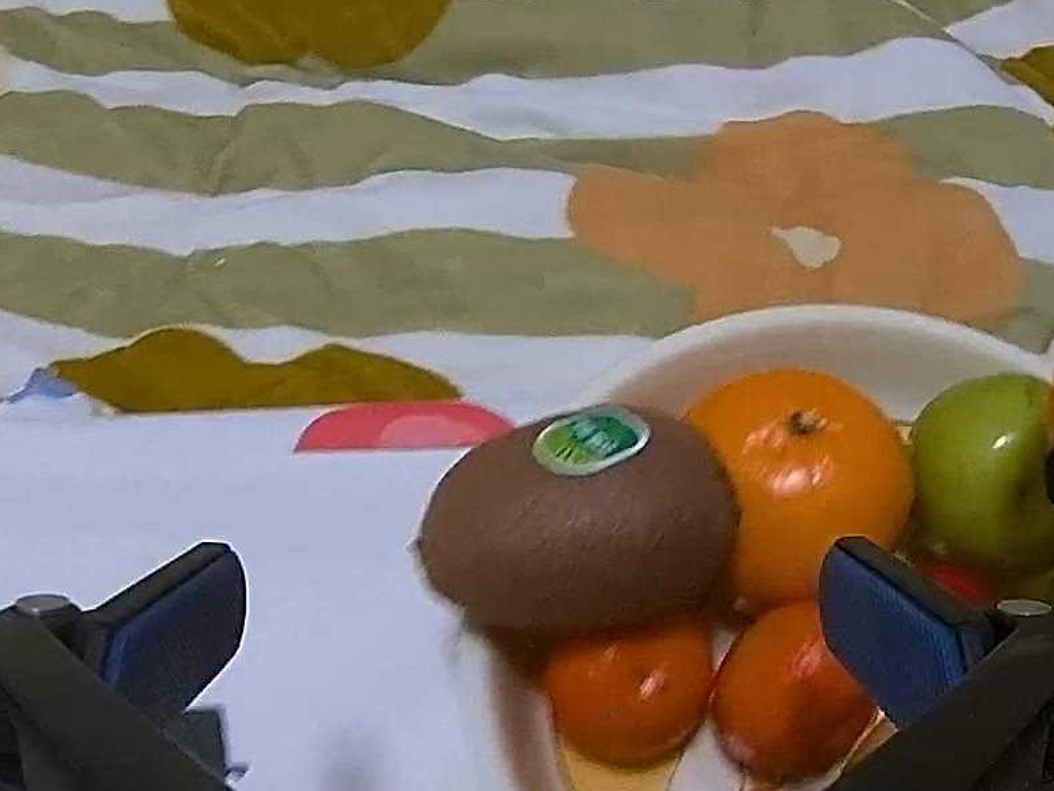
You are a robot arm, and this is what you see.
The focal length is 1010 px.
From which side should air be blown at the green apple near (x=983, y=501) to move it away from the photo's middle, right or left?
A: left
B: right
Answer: A
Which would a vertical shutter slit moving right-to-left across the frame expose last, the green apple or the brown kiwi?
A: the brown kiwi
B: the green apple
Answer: A
